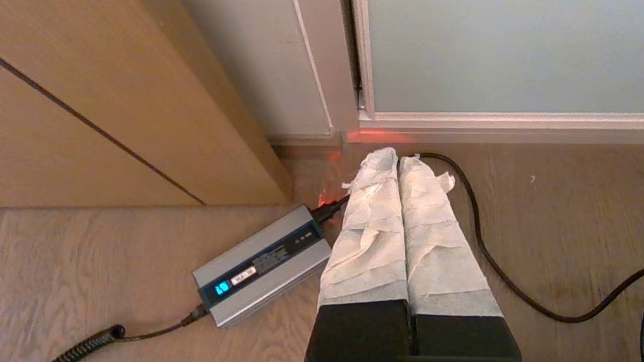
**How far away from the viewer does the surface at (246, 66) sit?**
20.3 in.

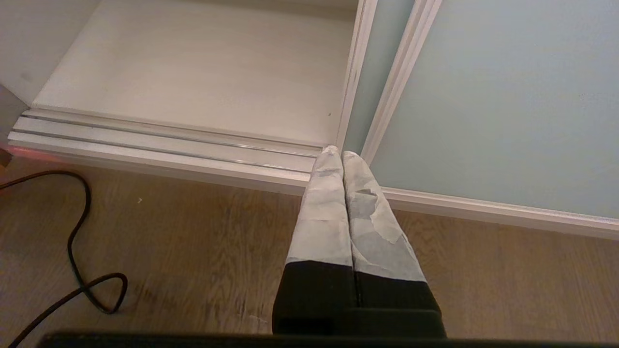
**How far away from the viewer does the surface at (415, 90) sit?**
15.3 in.

